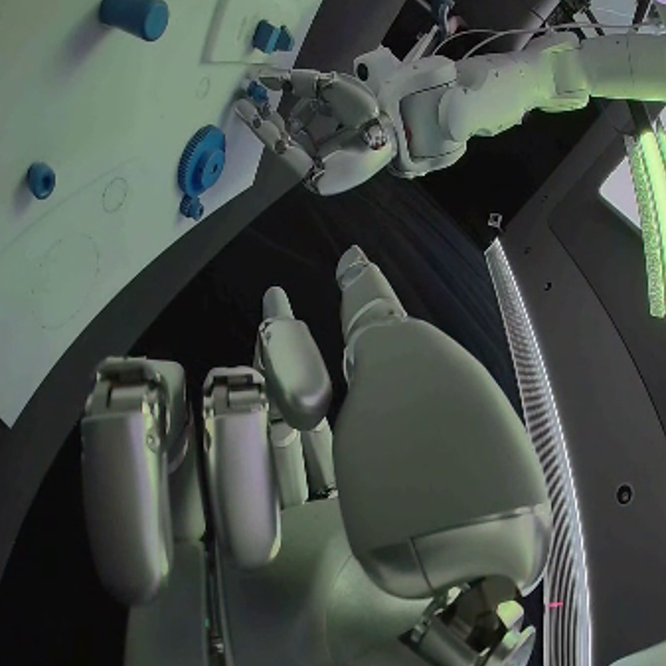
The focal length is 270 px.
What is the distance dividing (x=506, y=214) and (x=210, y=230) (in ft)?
10.64

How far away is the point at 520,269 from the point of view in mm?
2186

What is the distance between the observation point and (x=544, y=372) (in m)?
1.54

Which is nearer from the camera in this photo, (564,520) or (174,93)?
(174,93)

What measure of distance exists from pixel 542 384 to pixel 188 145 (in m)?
2.12

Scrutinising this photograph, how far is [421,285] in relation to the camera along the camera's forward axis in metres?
1.38

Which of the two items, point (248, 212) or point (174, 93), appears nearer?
point (174, 93)

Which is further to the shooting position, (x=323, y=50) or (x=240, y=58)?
(x=323, y=50)

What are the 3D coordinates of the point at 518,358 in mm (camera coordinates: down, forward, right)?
(161, 1823, 1495)

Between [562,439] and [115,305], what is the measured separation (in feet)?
6.42

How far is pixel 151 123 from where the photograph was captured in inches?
5.87

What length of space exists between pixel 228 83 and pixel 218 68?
0.085ft

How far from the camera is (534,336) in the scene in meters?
1.75

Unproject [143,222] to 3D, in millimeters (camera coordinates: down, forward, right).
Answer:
(-80, 201, -173)

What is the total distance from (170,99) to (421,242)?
1.69 metres

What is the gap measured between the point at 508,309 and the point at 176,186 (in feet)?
8.62

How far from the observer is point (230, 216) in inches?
15.51

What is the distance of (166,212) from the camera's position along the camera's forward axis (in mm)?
229

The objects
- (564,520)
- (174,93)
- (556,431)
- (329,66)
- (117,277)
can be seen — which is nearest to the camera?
(174,93)

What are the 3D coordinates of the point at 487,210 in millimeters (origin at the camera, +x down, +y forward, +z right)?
(-1128, 2584, 1726)

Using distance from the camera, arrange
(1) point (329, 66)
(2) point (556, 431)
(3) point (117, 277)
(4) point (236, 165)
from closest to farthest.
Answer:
(3) point (117, 277) → (4) point (236, 165) → (1) point (329, 66) → (2) point (556, 431)

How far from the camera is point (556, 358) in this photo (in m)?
1.49

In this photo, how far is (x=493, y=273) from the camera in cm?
252.9
